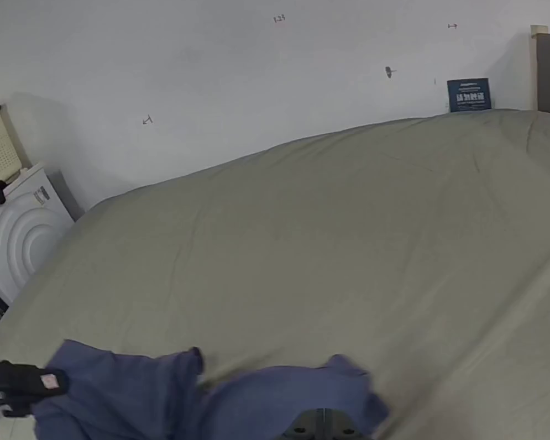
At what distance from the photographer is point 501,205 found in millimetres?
462

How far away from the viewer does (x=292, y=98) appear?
1.15m

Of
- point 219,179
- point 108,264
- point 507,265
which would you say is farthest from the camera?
point 219,179

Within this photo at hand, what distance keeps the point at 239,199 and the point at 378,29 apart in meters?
0.79

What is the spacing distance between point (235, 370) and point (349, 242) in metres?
0.28

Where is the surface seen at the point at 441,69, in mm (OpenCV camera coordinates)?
(590, -596, 995)

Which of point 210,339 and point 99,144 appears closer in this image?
point 210,339

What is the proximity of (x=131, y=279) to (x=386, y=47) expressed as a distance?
3.573ft

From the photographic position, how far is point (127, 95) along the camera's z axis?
122.1cm

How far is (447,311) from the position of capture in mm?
334

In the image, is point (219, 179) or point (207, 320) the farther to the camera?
point (219, 179)

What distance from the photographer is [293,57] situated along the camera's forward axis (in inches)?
42.38

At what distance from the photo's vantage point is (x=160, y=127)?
1.28 metres

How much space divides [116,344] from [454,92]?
4.291 ft

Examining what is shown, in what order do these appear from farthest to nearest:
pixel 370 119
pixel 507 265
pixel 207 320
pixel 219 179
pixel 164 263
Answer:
pixel 370 119, pixel 219 179, pixel 164 263, pixel 207 320, pixel 507 265

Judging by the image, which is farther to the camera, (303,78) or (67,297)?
(303,78)

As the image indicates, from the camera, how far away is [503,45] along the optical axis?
0.88m

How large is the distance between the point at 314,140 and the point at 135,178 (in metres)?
0.87

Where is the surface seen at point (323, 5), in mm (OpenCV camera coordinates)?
(136, -772, 963)

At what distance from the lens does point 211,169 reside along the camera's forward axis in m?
1.16

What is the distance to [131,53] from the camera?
44.31 inches

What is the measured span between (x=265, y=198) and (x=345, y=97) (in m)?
0.61

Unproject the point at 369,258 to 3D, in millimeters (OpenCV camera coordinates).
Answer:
(144, 57, 464)
